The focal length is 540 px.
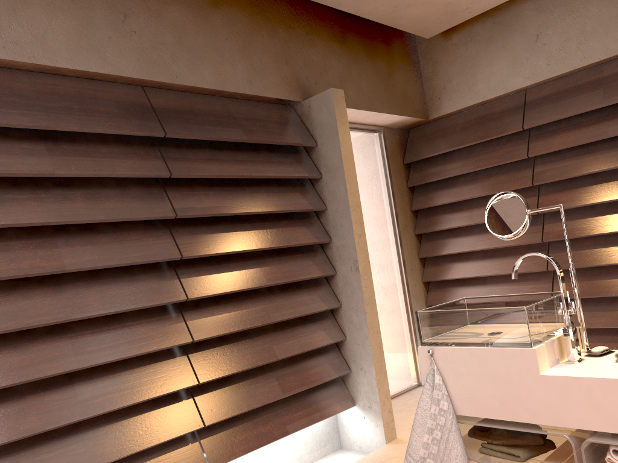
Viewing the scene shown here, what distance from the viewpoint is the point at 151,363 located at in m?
2.32

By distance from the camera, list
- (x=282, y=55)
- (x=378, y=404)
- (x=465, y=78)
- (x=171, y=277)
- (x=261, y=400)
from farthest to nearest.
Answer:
1. (x=465, y=78)
2. (x=282, y=55)
3. (x=378, y=404)
4. (x=261, y=400)
5. (x=171, y=277)

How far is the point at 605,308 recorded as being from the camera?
10.9 ft

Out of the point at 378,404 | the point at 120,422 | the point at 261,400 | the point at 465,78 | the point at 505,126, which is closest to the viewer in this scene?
the point at 120,422

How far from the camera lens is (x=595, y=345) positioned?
132 inches

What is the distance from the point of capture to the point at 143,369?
2283mm

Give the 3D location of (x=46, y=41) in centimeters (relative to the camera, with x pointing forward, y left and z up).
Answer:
(222, 109, 79)

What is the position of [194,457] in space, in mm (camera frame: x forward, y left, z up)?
(2353, 506, -996)

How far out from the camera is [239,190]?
2.78 metres

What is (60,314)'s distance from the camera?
2.04 meters

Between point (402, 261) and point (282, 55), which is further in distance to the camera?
point (402, 261)

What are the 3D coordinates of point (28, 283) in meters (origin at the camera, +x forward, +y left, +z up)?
(2.05, 1.08, -0.20)

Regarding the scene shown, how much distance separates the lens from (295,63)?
10.6 ft

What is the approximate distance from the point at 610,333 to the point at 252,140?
8.16 ft

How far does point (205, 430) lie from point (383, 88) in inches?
101

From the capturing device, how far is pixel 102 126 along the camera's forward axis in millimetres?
2253

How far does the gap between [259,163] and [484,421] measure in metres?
1.71

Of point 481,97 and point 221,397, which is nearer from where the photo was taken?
point 221,397

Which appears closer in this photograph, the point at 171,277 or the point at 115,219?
the point at 115,219

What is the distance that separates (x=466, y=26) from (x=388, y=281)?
1941 mm

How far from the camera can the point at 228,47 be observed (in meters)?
2.88

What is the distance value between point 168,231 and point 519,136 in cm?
249

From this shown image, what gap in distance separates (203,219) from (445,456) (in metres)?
1.54
